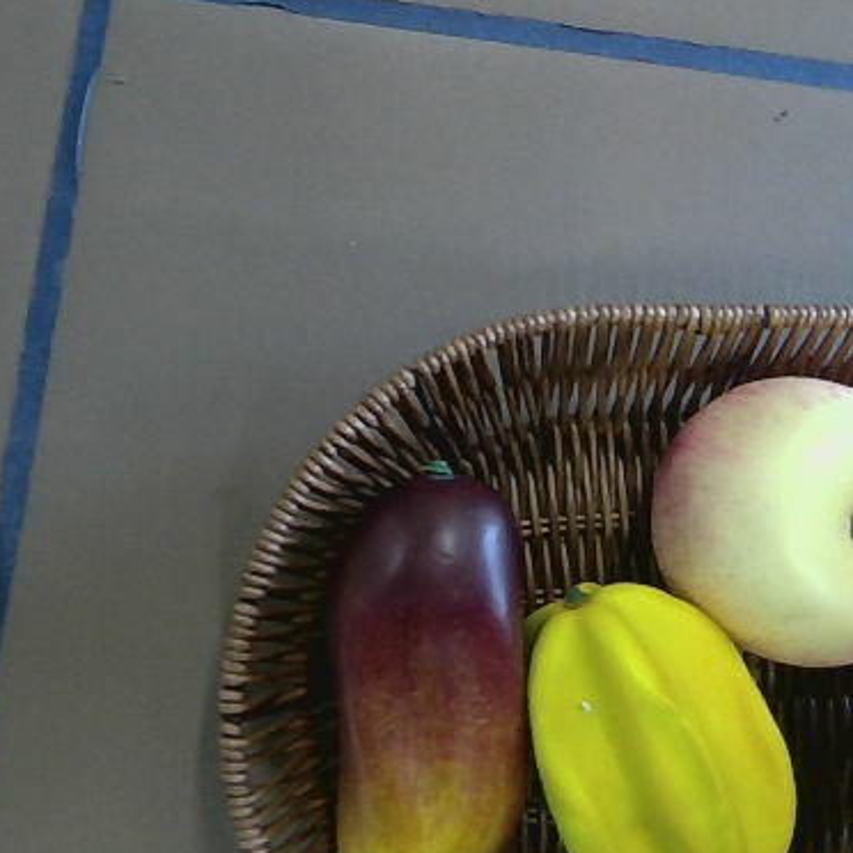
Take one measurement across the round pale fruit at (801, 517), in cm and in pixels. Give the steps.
True span ≈ 7.8 cm
Endpoints: (801, 377), (801, 663)
Span in pixels = 663 − 377 = 286 px
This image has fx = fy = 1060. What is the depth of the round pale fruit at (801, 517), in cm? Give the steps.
Distance = focal length × true span ÷ span in pixels = 1060 × 7.8 ÷ 286 = 28.9 cm
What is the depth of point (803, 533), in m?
0.279
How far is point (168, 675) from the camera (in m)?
0.344
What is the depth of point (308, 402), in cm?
35.5
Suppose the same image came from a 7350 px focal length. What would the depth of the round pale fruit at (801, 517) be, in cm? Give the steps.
Distance = focal length × true span ÷ span in pixels = 7350 × 7.8 ÷ 286 = 200.5 cm
